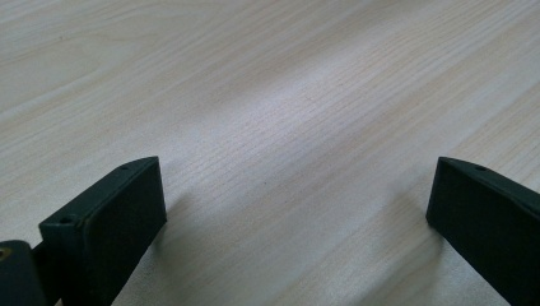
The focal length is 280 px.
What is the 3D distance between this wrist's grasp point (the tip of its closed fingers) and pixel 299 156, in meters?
0.008

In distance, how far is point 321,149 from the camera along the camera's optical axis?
11.0 cm

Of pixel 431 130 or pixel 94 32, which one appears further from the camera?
pixel 94 32

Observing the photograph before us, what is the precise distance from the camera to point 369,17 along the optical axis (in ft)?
0.470

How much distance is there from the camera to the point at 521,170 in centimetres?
10.6

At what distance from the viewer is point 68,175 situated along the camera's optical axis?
0.107 meters

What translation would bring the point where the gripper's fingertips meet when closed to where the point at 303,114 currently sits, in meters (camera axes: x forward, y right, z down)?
(0.004, 0.005, -0.024)

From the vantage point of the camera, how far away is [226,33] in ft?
0.456

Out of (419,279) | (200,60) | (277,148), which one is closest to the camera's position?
(419,279)

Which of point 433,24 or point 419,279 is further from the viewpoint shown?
point 433,24

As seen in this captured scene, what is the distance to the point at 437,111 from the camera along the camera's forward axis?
118 mm

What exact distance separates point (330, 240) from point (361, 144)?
0.040 meters

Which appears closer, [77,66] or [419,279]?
[419,279]

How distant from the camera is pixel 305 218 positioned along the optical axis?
9.9 centimetres

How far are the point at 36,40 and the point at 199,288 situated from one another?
14.7 centimetres

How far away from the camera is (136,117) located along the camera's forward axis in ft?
0.386

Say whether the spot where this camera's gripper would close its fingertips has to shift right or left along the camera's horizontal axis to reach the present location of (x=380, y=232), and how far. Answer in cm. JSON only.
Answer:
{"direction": "right", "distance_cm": 2.9}

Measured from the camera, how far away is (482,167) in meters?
0.076

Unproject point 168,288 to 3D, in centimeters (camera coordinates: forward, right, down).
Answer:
(8.9, -3.3, 4.4)

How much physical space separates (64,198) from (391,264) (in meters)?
0.120

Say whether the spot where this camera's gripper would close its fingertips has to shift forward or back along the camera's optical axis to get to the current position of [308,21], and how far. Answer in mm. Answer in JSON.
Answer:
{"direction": "forward", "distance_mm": 29}

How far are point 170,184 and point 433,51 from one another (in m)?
0.135

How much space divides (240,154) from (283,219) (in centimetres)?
3.1

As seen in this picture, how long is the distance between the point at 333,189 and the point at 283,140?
0.027 meters

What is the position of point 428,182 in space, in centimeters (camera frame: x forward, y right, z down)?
(10.4, 6.0, 1.1)

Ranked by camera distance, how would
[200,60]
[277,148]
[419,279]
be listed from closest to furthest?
[419,279]
[277,148]
[200,60]

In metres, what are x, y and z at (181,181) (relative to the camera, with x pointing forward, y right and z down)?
(0.105, -0.034, 0.011)
